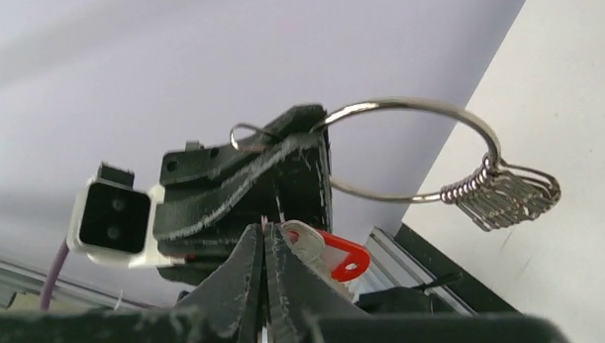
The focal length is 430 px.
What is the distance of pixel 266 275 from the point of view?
0.101 m

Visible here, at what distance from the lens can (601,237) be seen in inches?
16.82

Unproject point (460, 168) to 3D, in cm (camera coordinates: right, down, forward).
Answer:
(23.1, -0.5, 64.6)

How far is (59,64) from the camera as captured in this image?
0.577 m

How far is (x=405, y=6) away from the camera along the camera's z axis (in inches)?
26.10

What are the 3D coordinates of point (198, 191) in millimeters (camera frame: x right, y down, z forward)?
(-59, 12, 239)

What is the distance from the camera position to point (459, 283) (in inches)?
21.81

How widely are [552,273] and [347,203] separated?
35.2 centimetres

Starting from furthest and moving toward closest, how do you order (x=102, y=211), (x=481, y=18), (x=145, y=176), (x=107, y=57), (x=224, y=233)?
(x=481, y=18)
(x=145, y=176)
(x=107, y=57)
(x=102, y=211)
(x=224, y=233)

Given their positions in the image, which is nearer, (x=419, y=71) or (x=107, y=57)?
(x=107, y=57)

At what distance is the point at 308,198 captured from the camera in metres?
0.212

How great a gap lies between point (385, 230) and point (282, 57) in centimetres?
35.3

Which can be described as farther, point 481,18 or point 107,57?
point 481,18

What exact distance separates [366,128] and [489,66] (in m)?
0.206

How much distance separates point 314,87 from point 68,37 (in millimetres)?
361

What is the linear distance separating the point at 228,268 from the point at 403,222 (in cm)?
64.4

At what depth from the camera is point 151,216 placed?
271 mm

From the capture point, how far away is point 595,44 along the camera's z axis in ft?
1.738

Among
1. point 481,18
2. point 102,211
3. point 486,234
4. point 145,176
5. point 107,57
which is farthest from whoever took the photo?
point 481,18

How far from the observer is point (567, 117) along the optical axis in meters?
0.520

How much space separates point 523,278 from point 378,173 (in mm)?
306

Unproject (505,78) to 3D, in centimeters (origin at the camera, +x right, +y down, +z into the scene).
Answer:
(29.2, -13.4, 64.3)

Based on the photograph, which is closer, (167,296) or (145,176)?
(145,176)
